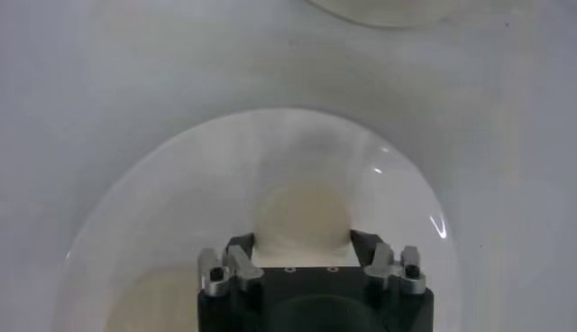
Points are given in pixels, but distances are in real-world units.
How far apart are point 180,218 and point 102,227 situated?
53 millimetres

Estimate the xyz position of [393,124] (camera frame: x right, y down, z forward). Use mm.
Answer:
(95, -42, 278)

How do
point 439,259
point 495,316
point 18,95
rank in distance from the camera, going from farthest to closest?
point 495,316, point 439,259, point 18,95

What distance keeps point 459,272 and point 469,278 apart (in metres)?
0.018

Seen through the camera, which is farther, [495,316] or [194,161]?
[495,316]

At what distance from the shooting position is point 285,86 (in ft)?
0.828

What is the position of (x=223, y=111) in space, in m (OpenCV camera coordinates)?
(-0.055, -0.047, 0.241)

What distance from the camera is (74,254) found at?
0.680ft

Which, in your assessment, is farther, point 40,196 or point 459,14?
point 459,14

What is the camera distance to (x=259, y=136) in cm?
23.0

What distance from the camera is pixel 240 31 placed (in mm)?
242

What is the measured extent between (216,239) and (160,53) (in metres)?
0.152

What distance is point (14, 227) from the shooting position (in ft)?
0.691

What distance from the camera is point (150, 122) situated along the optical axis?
0.229 metres

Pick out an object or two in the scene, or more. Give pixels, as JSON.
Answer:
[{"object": "baozi", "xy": [302, 216]}]

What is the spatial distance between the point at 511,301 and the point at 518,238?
6.9 cm

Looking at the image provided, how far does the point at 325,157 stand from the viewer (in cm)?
24.4

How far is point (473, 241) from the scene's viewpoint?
0.999 ft
